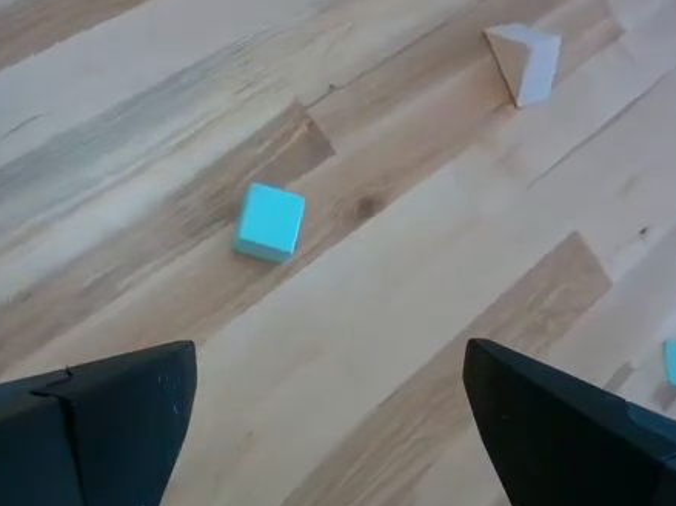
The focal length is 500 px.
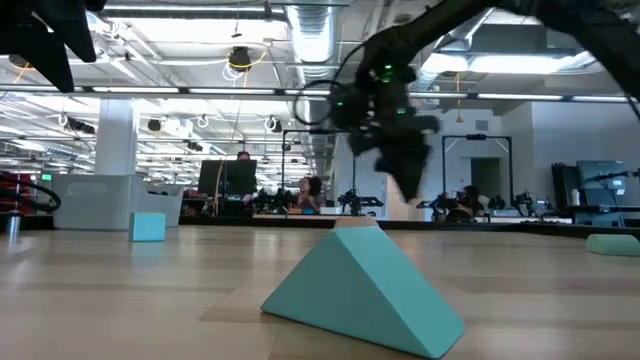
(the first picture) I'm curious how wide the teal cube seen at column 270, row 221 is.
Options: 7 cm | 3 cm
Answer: 3 cm
